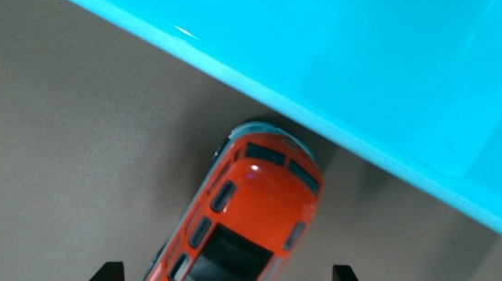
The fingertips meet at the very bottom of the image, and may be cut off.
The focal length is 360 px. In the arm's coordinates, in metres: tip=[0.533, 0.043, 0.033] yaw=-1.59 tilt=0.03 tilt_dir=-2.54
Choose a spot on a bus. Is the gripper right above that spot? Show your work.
Bus: at (235, 238)
Spot straight below the gripper: (231, 272)
Error right in the image ≈ 0.004 m
Error up in the image ≈ 0.023 m
Image right, in the arm's axes = (cos(yaw), sin(yaw)) = (cos(-1.59), sin(-1.59)) = (-0.019, -1.000)
Image up, in the arm's axes = (-sin(yaw), cos(yaw)) = (1.000, -0.019)
Move = error right × image right + error up × image up = 0.004 × (-0.019, -1.000) + 0.023 × (1.000, -0.019) = (0.023, -0.004) m
Target = tip + move = (0.533, 0.043) + (0.023, -0.004) = (0.556, 0.039) m
Distance to move = √(0.023² + (-0.004)²) = 0.023 m
Lined up (within 0.02 m)? 0.023 ≥ 0.02, so no
